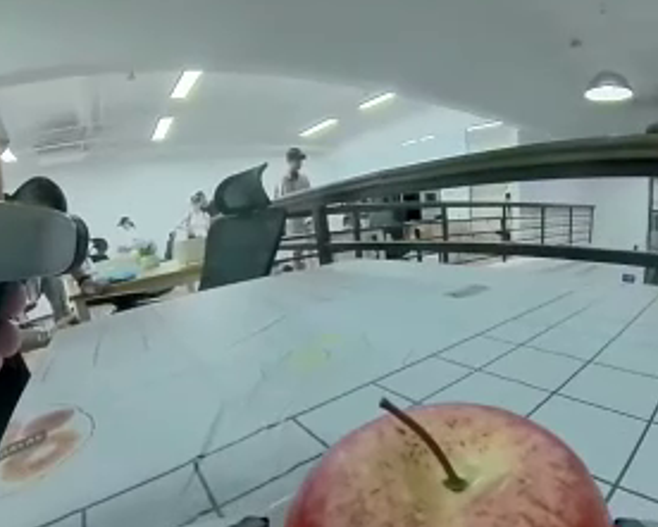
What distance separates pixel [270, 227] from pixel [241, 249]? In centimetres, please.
~16.5 centimetres
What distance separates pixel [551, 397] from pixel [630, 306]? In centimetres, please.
~27.7 centimetres
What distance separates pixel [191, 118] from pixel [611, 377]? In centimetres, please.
~703.1 centimetres
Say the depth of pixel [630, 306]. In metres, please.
Depth: 0.345 metres.
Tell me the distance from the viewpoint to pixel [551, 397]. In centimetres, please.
It's about 19.3 centimetres away.
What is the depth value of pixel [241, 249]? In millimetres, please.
About 1457 millimetres.
